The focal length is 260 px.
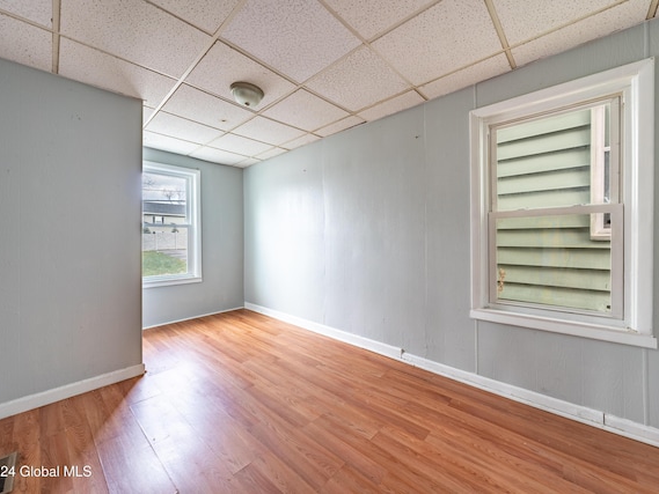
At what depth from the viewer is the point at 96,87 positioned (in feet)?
7.51

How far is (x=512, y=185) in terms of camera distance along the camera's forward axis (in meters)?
2.02

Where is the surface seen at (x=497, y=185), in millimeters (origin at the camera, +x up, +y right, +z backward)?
(499, 1377, -2076)

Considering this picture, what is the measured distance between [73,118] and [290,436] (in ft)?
9.34

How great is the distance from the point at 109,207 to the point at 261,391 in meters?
1.98

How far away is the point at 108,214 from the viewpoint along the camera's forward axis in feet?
7.68

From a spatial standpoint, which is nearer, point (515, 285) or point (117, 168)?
point (515, 285)

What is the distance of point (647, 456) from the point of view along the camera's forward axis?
1330 mm

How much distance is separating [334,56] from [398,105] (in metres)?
0.89

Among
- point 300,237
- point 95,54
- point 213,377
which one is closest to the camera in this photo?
point 95,54

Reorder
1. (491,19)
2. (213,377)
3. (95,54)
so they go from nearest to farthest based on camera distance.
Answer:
(491,19) → (95,54) → (213,377)

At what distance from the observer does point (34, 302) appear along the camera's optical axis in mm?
2044

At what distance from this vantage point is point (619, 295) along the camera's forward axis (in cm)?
157

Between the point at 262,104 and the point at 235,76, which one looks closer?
the point at 235,76

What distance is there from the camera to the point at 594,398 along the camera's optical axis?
62.1 inches

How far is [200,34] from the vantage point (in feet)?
5.40

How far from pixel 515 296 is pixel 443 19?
6.45ft

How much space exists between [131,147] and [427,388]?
3.25 meters

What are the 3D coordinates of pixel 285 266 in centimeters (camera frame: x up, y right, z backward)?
(-29, -62, -391)

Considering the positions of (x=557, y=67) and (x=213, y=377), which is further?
(x=213, y=377)

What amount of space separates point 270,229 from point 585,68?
3.71 metres

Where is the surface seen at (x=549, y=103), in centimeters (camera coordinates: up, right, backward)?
(101, 156, -177)

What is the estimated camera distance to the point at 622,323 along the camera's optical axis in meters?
1.55
